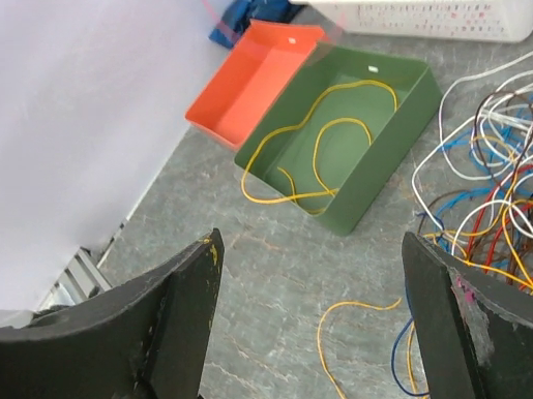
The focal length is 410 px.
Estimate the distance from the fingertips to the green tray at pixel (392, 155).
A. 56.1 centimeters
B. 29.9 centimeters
B
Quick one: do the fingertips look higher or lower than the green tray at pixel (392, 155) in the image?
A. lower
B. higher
A
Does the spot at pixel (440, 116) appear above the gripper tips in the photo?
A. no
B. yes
B
